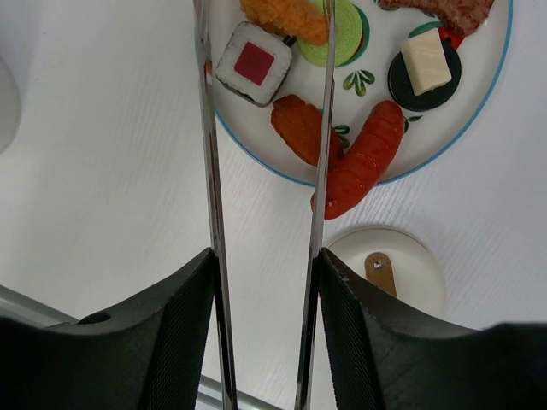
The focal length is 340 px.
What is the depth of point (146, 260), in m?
0.29
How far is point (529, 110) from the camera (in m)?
0.24
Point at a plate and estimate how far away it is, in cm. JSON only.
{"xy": [433, 130], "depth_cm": 23.8}
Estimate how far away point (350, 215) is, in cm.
26.9
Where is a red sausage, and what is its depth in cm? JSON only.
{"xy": [360, 170], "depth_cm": 21.6}
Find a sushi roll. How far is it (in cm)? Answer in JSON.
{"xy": [253, 67], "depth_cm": 21.7}
